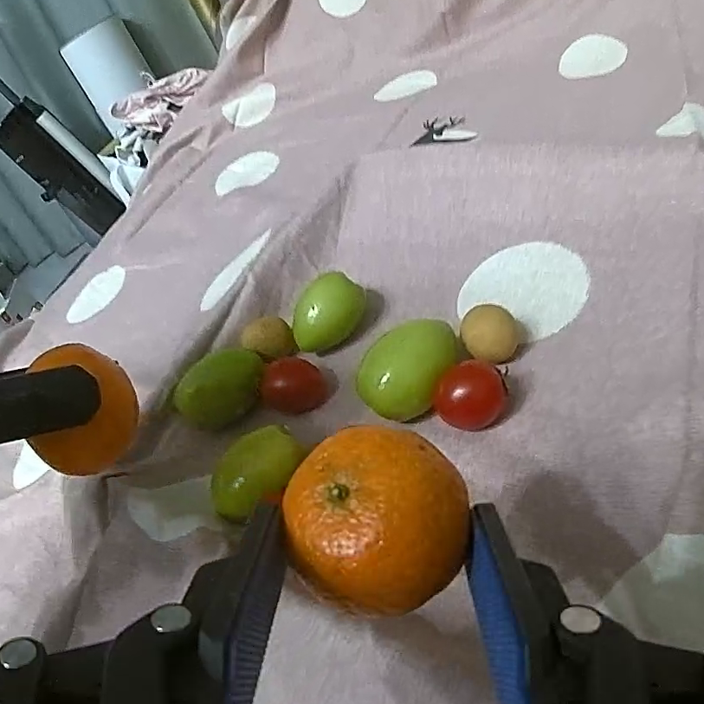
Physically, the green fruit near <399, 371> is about 5 centimetres in length.
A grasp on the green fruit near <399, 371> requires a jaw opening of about 3 centimetres.
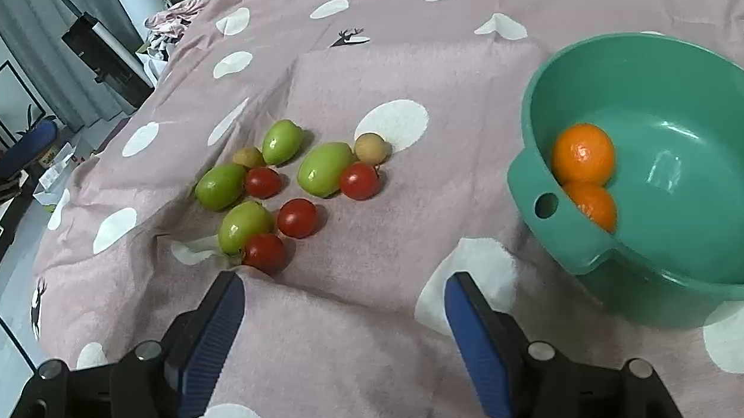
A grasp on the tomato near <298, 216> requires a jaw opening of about 3 centimetres.
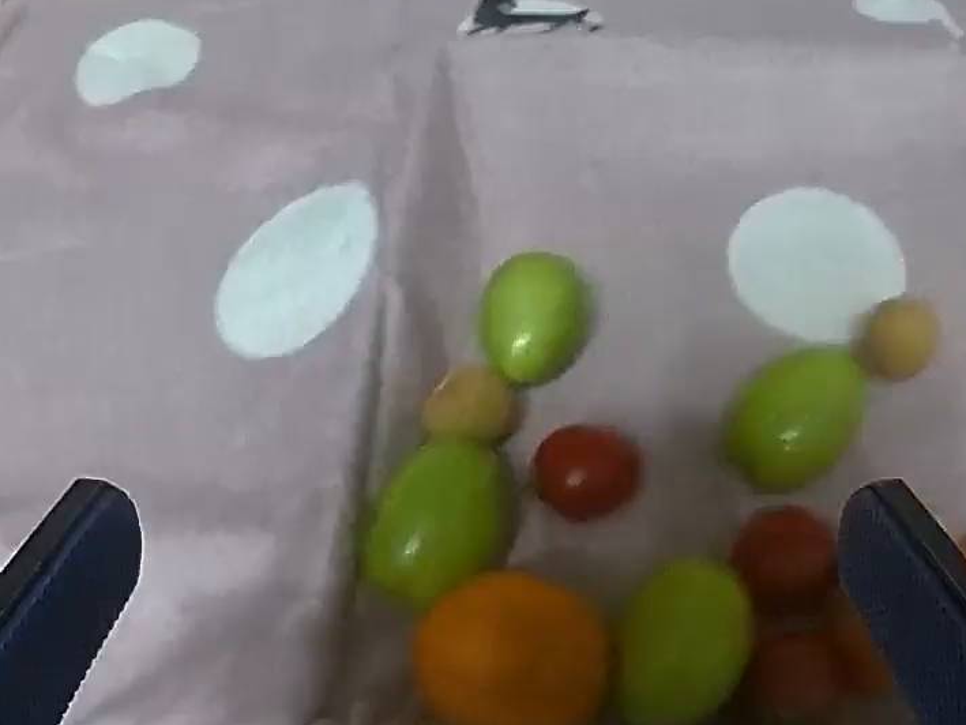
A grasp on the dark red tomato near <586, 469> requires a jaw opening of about 3 centimetres.
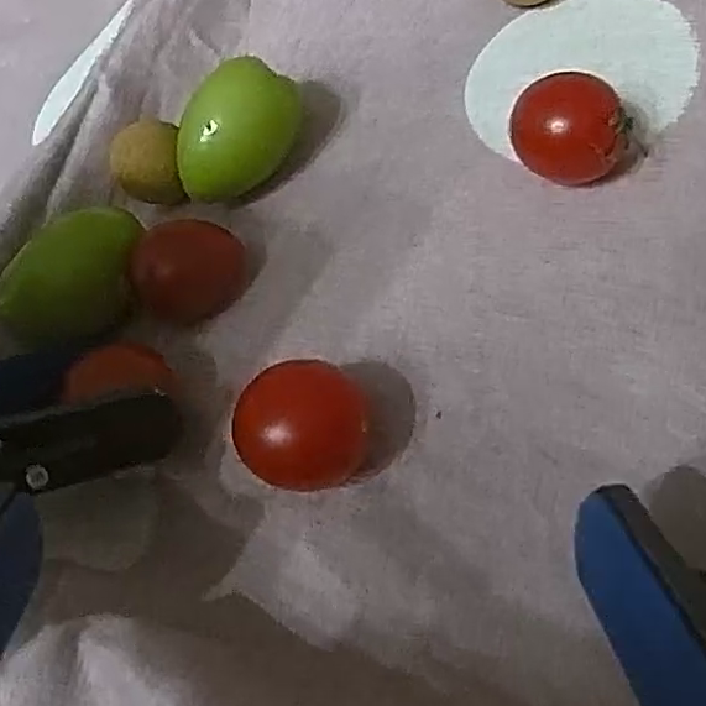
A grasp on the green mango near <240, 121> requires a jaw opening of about 3 centimetres.
